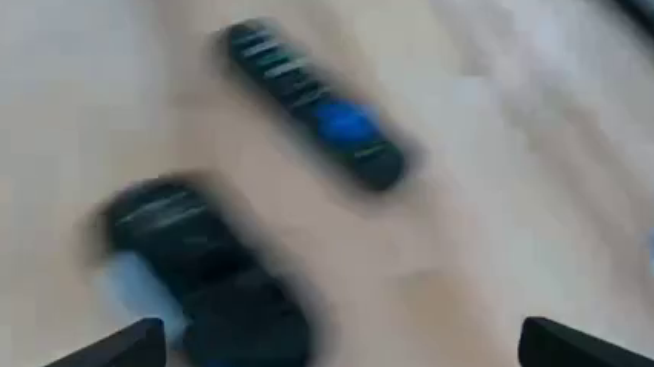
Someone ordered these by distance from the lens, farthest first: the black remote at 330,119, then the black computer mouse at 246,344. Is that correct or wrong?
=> correct
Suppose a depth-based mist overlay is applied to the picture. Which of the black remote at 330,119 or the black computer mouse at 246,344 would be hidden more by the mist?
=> the black remote
